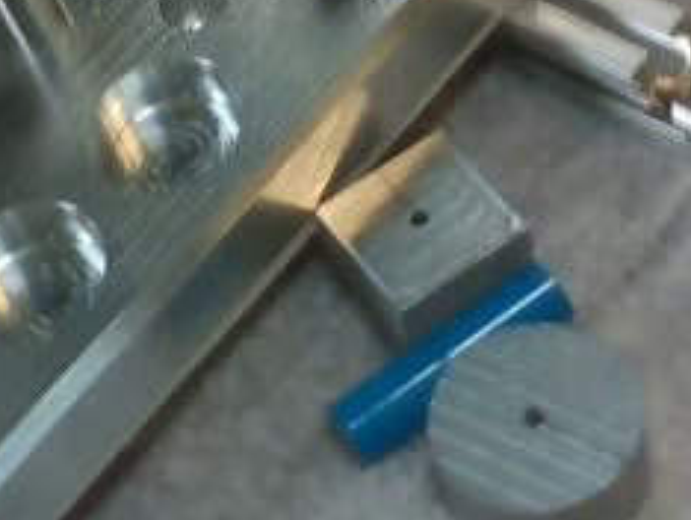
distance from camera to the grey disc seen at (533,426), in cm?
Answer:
41.8 cm
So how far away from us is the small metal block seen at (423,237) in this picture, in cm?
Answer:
45.0 cm
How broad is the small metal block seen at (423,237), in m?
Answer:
0.043 m
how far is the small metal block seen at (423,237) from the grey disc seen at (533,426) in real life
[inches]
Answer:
2.4 in
